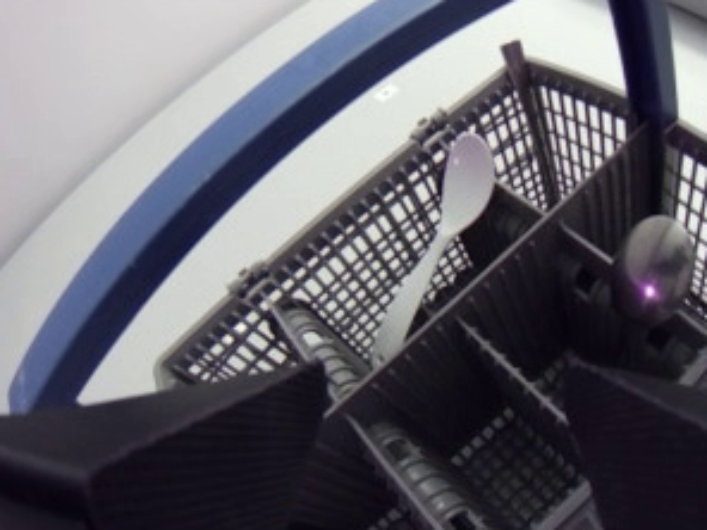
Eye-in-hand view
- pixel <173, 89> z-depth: 627 millimeters
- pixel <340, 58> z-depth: 98 millimeters
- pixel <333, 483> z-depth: 199 millimeters
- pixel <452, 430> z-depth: 229 millimeters
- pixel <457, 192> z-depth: 213 millimeters
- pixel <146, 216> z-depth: 100 millimeters
